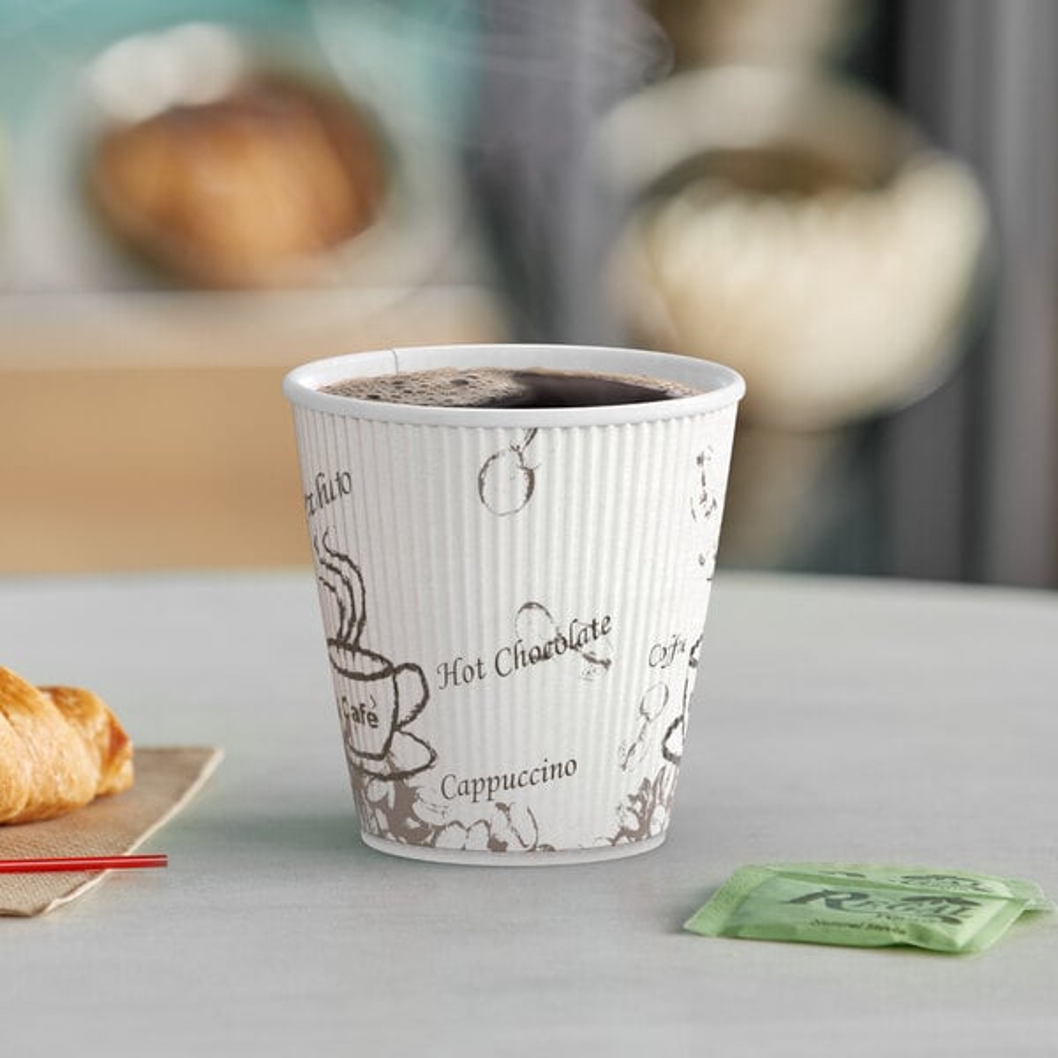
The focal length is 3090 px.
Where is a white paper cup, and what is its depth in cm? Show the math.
Position in the image: (514, 600)
Edge pixels: (510, 861), (517, 346)
Size in the image = sqrt((517 - 510)^2 + (861 - 346)^2) = 515 px
Real size ≈ 9.5 cm
Depth = focal length * real size / size in the image = 3090 * 9.5 / 515 = 57.0 cm
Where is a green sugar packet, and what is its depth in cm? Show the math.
Position in the image: (868, 907)
Edge pixels: (702, 907), (1051, 907)
Size in the image = 1051 - 702 = 349 px
Real size ≈ 6.1 cm
Depth = focal length * real size / size in the image = 3090 * 6.1 / 349 = 54.0 cm
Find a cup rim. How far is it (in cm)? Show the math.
Position in the image: (519, 358)
Edge pixels: (283, 383), (745, 383)
Size in the image = 745 - 283 = 462 px
Real size ≈ 8.9 cm
Depth = focal length * real size / size in the image = 3090 * 8.9 / 462 = 59.5 cm
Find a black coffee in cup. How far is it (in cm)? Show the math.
Position in the image: (510, 388)
Edge pixels: (323, 388), (697, 392)
Size in the image = sqrt((697 - 323)^2 + (392 - 388)^2) = 374 px
Real size ≈ 7.1 cm
Depth = focal length * real size / size in the image = 3090 * 7.1 / 374 = 58.7 cm
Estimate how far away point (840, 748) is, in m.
0.65
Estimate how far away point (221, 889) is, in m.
0.55
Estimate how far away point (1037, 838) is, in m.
0.59
